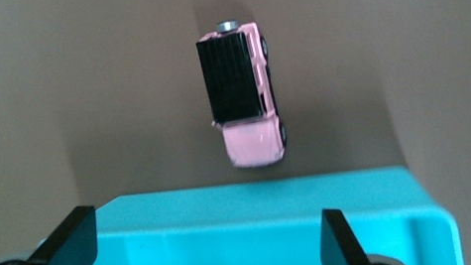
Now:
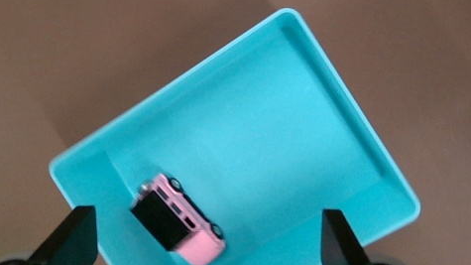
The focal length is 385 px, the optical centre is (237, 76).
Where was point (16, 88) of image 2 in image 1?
[38, 90]
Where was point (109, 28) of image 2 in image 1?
[175, 69]
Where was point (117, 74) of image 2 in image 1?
[165, 128]
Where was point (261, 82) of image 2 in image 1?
hidden
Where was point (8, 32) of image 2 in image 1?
[49, 19]
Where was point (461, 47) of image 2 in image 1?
out of view
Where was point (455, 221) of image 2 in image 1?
out of view
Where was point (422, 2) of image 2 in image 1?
out of view
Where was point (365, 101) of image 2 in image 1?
out of view
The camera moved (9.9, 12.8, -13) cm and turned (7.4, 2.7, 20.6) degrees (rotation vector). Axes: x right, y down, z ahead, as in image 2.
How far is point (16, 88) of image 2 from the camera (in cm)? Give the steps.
Match in image 1: (38, 90)
Lens distortion: small
Corrected for the turn = (38, 90) rotated by (-7.4, -2.7, -20.6) degrees = (37, 217)
Parallax in y = 217 - 88 = 129 px
Pixels from centre = 217 - 76 = 141 px
Depth = (focal length * move down - pixels from centre * move ahead) / parallax = (385 * 12.8 - 141 * (-13)) / 129 = (4928 - (-1833)) / 129 = 6761 / 129 = 52.4 cm
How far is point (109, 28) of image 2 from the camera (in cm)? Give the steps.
Match in image 1: (175, 69)
Lens distortion: small
Corrected for the turn = (175, 69) rotated by (-7.4, -2.7, -20.6) degrees = (166, 144)
Parallax in y = 144 - 28 = 116 px
Pixels from centre = 144 - 76 = 68 px
Depth = (focal length * move down - pixels from centre * move ahead) / parallax = (385 * 12.8 - 68 * (-13)) / 116 = (4928 - (-884)) / 116 = 5812 / 116 = 50.1 cm
